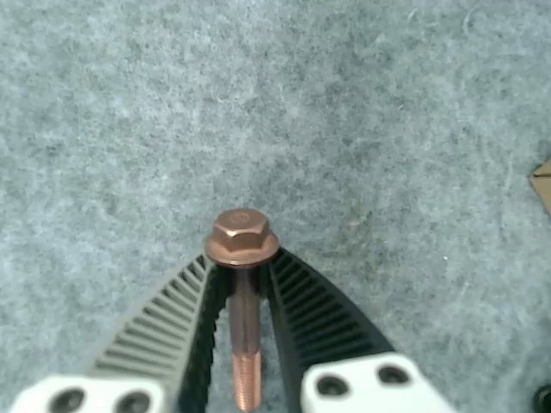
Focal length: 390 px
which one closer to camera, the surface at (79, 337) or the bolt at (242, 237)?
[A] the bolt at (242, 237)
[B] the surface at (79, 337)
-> A
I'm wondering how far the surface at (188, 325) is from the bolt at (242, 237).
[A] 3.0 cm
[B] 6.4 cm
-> A
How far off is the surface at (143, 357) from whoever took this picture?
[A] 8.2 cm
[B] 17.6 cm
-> A
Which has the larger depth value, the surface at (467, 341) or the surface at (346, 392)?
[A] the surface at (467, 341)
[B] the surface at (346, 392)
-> A
